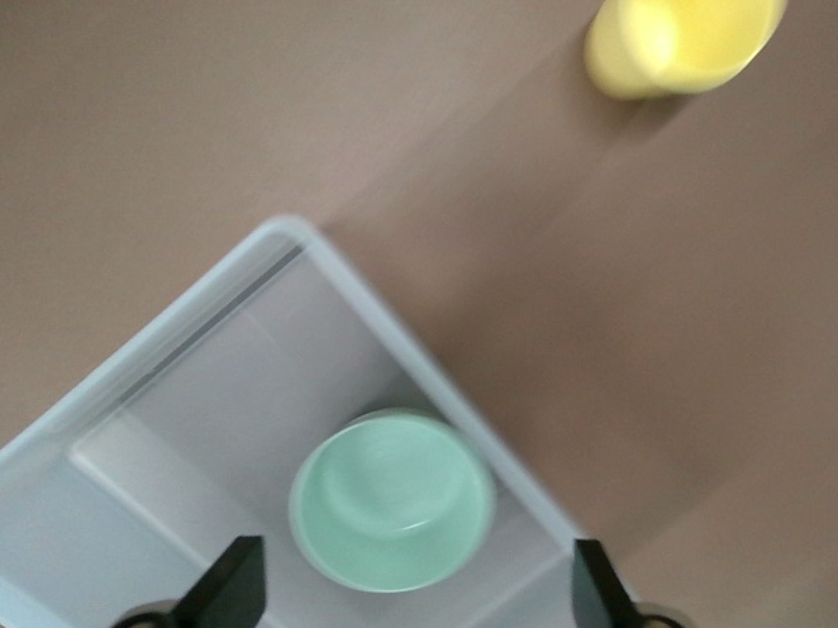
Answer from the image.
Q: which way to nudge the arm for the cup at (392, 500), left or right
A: left
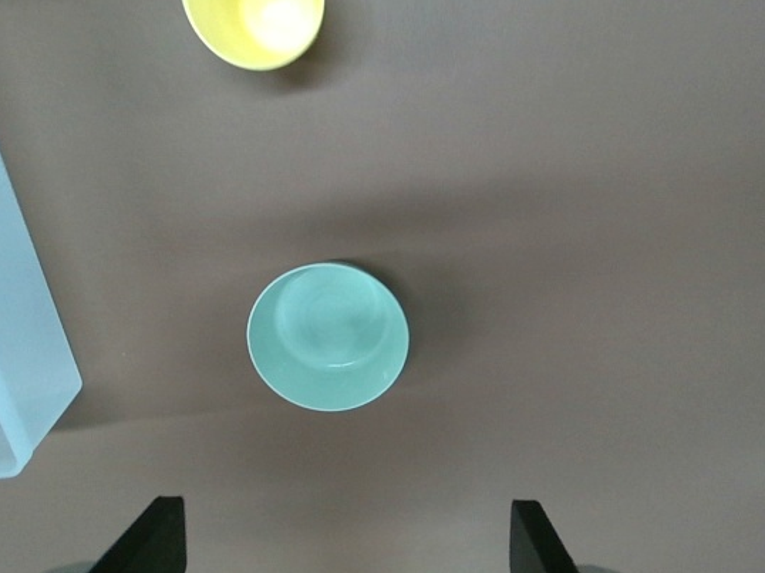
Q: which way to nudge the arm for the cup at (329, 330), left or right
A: left
